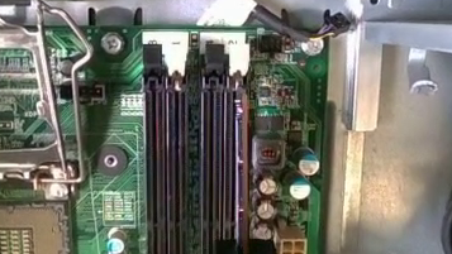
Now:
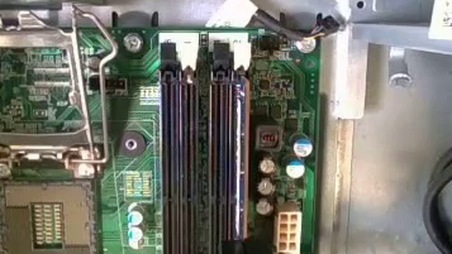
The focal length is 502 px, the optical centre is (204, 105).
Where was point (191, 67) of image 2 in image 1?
[180, 72]
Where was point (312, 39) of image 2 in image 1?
[319, 40]
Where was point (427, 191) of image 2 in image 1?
[446, 211]
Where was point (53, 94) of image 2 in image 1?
[20, 103]
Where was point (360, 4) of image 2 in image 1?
[373, 0]
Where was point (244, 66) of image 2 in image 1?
[242, 70]
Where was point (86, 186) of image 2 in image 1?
[59, 209]
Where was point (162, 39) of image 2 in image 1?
[146, 40]
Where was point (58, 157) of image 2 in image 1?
[26, 176]
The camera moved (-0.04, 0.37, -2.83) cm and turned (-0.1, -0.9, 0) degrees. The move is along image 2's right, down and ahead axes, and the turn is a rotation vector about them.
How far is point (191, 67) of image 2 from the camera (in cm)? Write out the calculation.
Match in image 1: (180, 72)
Lens distortion: small
Corrected for the turn = (180, 72) rotated by (0.1, 0.9, 0) degrees = (188, 71)
Disparity in y = 71 - 67 = 4 px, too small to triangulate
Depth by eye ≈ 19.7 cm
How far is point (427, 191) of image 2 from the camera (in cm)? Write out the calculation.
Match in image 1: (446, 211)
Lens distortion: small
Corrected for the turn = (446, 211) rotated by (0.1, 0.9, 0) degrees = (456, 211)
Disparity in x = 456 - 427 = 29 px
Pixels from centre = 456 - 204 = 252 px
Depth = (focal length * move right - pixels from centre * move ahead) / disparity = (502 * (-0.04) - 252 * (-2.83)) / 29 = (-20.08 - (-713.16)) / 29 = 693.08 / 29 = 23.9 cm
